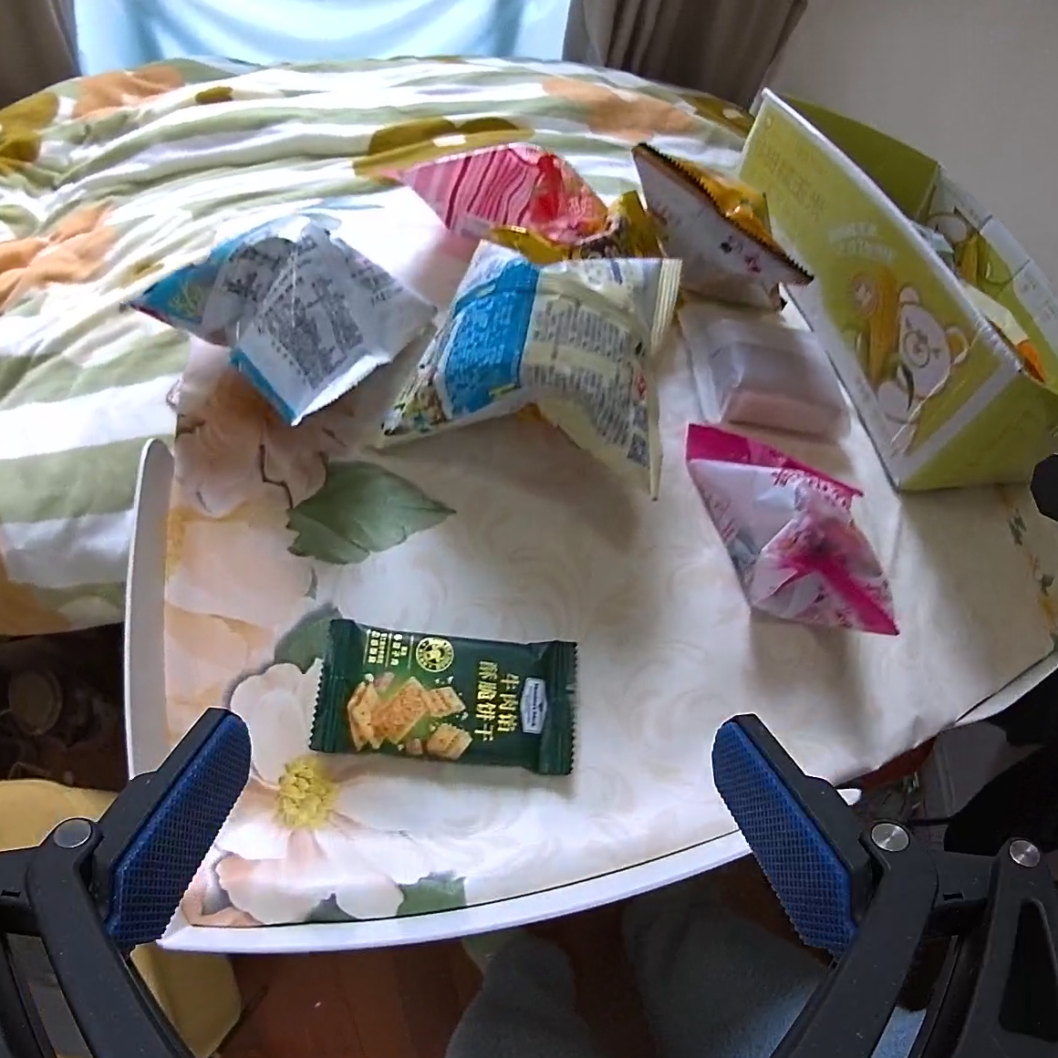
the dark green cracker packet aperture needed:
4.7cm
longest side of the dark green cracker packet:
9.6cm
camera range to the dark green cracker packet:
20.3cm
